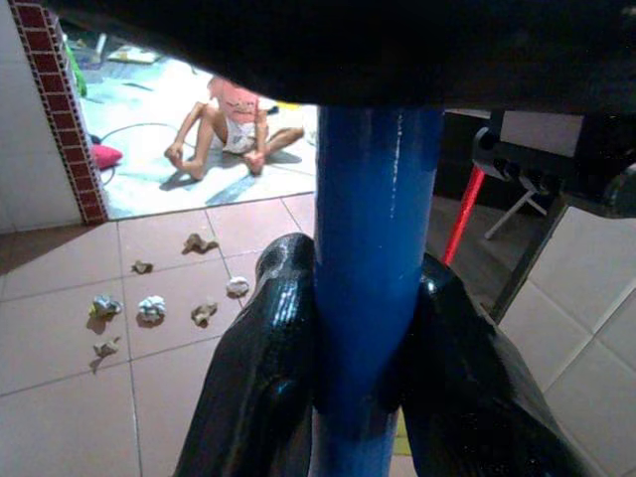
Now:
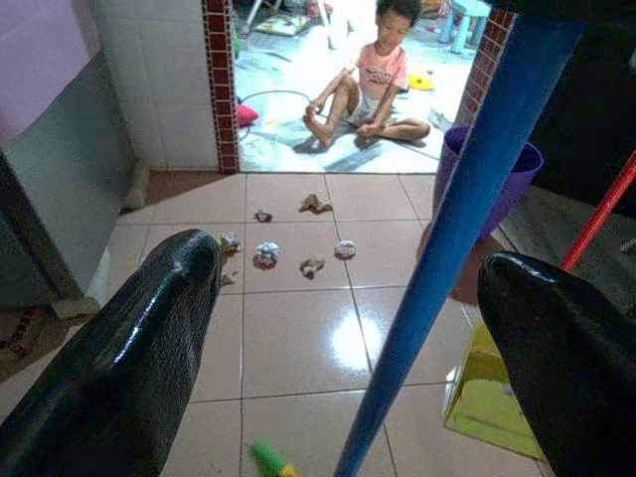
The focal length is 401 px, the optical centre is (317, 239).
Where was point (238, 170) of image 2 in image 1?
[107, 219]
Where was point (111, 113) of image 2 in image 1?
out of view
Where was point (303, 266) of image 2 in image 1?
[195, 315]
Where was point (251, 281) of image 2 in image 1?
[138, 344]
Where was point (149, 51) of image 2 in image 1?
out of view
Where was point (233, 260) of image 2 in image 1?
[112, 325]
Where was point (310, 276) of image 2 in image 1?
[204, 324]
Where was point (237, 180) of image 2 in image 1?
[106, 230]
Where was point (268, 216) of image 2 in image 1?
[148, 265]
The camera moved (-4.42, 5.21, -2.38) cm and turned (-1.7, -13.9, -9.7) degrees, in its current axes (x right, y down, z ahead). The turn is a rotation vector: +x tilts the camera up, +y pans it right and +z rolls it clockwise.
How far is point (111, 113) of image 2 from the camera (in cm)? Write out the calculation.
Match in image 1: out of view, so can't triangulate
Estimated depth ≈ 107.1 cm
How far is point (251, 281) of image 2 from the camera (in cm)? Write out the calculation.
Match in image 1: (138, 344)
Lens distortion: small
With the camera's turn undone = (138, 344) rotated by (1.7, 13.9, 9.7) degrees = (233, 303)
Shift in y = 303 − 281 = 22 px
Pixels from centre = 303 − 239 = 64 px
Depth = (focal length × move down − pixels from centre × move ahead) ÷ shift = (401 × 5.21 − 64 × (-2.38)) ÷ 22 = (2089.21 − (-152.32)) ÷ 22 = 2241.53 ÷ 22 = 101.9 cm
